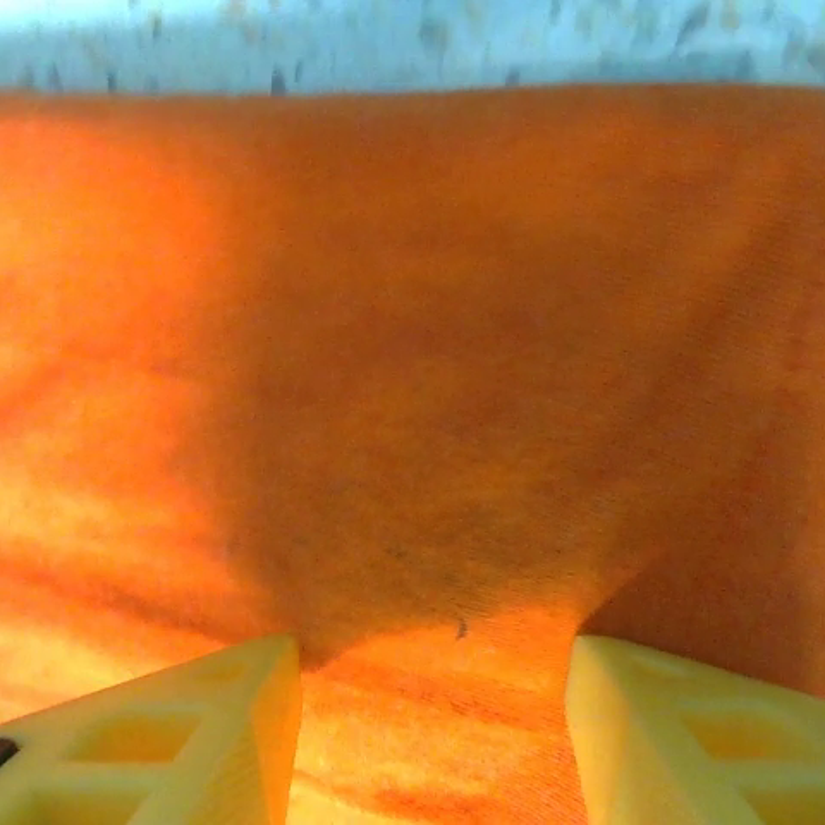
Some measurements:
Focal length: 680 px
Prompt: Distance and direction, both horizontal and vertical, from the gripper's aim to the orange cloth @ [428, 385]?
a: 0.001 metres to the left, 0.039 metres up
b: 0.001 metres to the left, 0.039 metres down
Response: a

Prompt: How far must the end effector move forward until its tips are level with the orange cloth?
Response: 0.009 metres.

